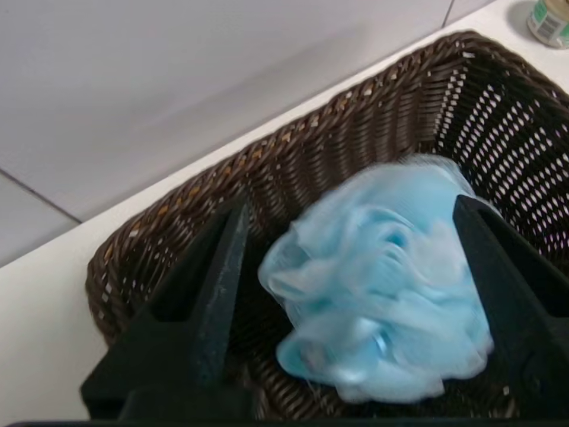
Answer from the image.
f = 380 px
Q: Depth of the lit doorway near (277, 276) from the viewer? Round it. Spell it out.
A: No lit doorway visible
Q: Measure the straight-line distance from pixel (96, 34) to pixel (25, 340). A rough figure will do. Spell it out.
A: Two hundred thirty-four millimetres
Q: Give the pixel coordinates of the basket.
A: (562, 154)
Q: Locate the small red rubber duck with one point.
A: Not in frame
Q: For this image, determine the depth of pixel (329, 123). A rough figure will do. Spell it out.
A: Two hundred seventy millimetres
